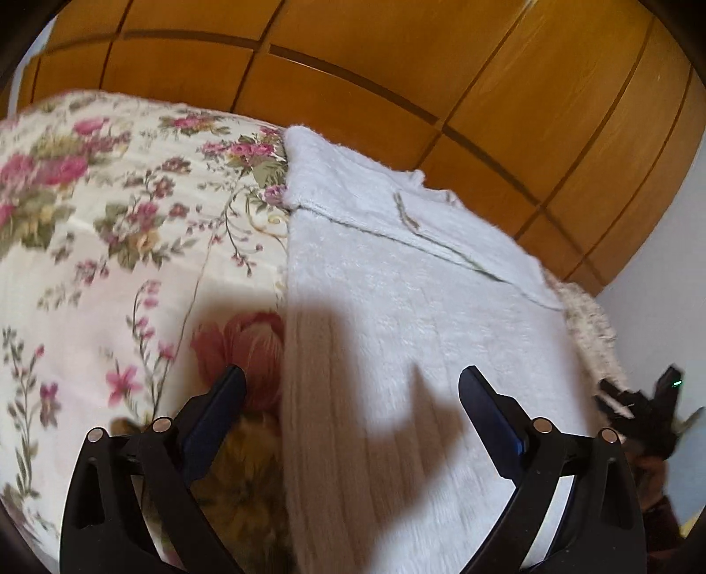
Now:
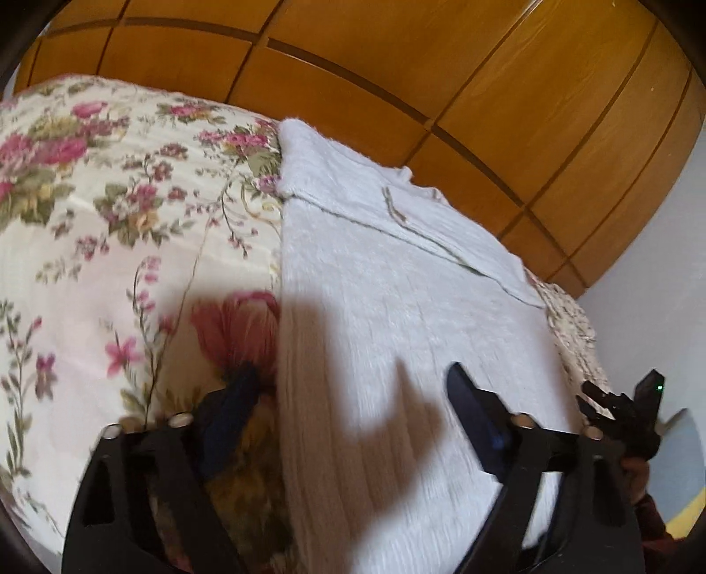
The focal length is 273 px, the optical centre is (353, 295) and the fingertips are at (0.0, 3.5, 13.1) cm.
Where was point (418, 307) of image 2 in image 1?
[432, 321]
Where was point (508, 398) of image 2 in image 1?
[526, 410]
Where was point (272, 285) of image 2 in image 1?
[277, 304]
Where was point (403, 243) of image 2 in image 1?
[416, 251]
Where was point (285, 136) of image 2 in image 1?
[290, 143]
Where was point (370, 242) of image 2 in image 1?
[382, 252]
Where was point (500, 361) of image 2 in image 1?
[518, 373]
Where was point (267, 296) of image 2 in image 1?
[272, 317]
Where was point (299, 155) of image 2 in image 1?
[305, 163]
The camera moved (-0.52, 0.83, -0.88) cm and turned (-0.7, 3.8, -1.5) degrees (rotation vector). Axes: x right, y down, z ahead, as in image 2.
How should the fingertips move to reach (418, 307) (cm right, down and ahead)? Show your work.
Same point in image 1: (432, 321)
Lens distortion: small
Without the rotation = (432, 321) rotated by (0.7, -3.8, 1.5) degrees = (412, 319)
Parallax in y = 319 − 307 = 12 px
Pixels from centre = 319 − 295 = 24 px
Depth = (focal length × move down − pixels from centre × move ahead) / parallax = (273 × 0.83 − 24 × (-0.88)) / 12 = (226.59 − (-21.12)) / 12 = 247.71 / 12 = 20.6 cm
Right of the camera = (x − centre x) × depth / focal length = (418 − 353) × 20.6 / 273 = 4.9 cm
Down from the camera = (y − centre y) × depth / focal length = (307 − 295) × 20.6 / 273 = 0.9 cm
From the fingertips = (right, down, depth) − fingertips = (4.9, 0.9, 20.6) − (0.0, 3.5, 13.1) = (4.9, -2.6, 7.5) cm
Would closing now pinch that exact spot? no
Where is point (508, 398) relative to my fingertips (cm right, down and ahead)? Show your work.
Same point in image 1: (526, 410)
Lens distortion: too large to triangulate
Estimated depth ≈ 19.3 cm
Right of the camera ≈ 13.1 cm
Down from the camera ≈ 8.7 cm
From the fingertips = (right, down, depth) − fingertips = (13.1, 8.7, 19.3) − (0.0, 3.5, 13.1) = (13.1, 5.2, 6.2) cm
Would closing now pinch that exact spot? no
